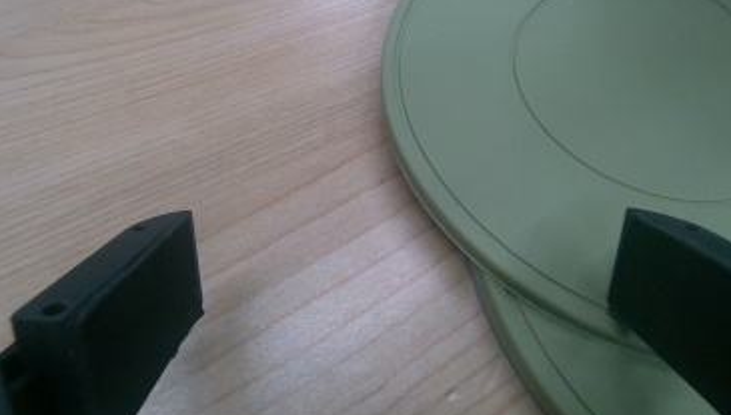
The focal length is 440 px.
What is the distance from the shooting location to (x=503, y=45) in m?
0.135

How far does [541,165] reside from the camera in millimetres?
111

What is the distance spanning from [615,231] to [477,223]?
3.3cm

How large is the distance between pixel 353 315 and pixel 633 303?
0.204 feet

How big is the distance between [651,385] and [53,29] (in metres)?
0.207

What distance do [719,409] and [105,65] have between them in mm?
183

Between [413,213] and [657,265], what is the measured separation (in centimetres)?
6.3

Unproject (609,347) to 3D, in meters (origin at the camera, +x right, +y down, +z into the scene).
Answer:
(0.051, 0.029, 0.092)

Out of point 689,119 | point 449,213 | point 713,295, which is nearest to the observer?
point 713,295

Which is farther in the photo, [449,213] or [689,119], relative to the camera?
[689,119]

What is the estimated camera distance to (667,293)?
3.03 inches

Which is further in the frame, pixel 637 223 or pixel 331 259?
pixel 331 259

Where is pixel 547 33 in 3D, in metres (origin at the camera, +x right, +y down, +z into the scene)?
(0.059, -0.057, 0.141)

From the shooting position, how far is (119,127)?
13.4 cm

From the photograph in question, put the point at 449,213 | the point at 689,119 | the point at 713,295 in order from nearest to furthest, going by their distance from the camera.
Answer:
the point at 713,295
the point at 449,213
the point at 689,119

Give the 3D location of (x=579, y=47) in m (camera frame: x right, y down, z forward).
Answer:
(0.069, -0.051, 0.139)

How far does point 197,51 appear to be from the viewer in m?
0.150

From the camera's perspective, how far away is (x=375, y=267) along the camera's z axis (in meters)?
0.119

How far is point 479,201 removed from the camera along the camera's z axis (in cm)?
10.3

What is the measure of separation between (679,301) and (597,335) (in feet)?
0.068

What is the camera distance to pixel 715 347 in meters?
0.070

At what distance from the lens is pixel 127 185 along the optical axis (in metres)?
0.125

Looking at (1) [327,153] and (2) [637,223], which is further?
(1) [327,153]
